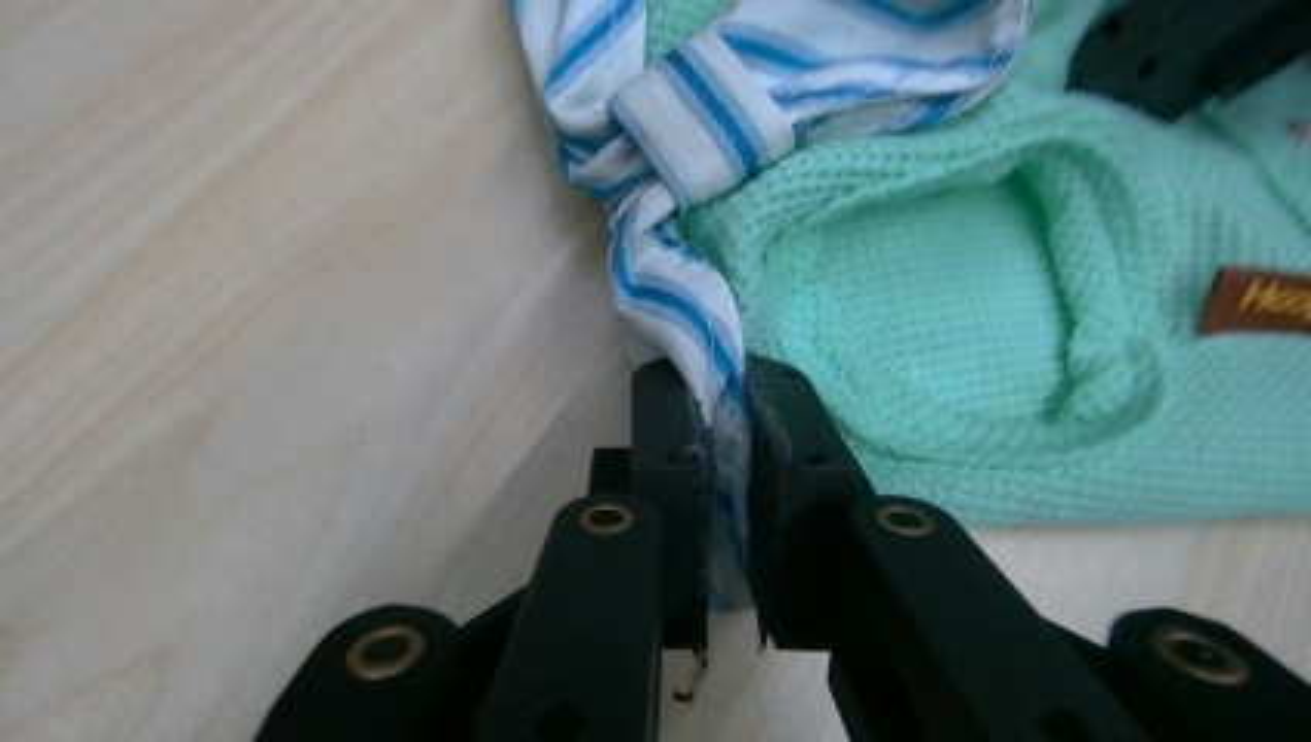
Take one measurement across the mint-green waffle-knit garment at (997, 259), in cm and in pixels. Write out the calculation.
Real size: about 6.8 cm
Opposite edges: (997, 94), (997, 520)
Size in the image = 520 - 94 = 426 px
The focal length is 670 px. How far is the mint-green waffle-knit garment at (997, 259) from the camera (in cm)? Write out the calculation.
Depth = focal length * real size / size in the image = 670 * 6.8 / 426 = 10.7 cm
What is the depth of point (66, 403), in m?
0.11
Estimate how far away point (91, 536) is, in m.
0.10
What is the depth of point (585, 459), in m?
0.12
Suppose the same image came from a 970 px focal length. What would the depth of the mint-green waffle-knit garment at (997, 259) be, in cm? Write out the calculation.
Depth = focal length * real size / size in the image = 970 * 6.8 / 426 = 15.5 cm
